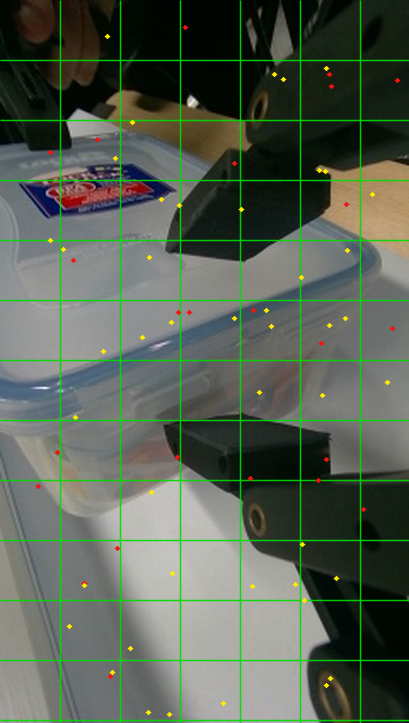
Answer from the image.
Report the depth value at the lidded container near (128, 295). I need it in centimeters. 12 centimetres
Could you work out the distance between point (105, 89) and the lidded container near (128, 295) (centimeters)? 45 centimetres
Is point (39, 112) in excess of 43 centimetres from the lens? no
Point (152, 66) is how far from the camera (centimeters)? 36 centimetres
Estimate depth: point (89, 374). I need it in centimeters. 8 centimetres
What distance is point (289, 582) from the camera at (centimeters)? 14 centimetres
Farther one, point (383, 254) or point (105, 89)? point (105, 89)
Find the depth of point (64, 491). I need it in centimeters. 12 centimetres
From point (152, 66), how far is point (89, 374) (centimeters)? 41 centimetres
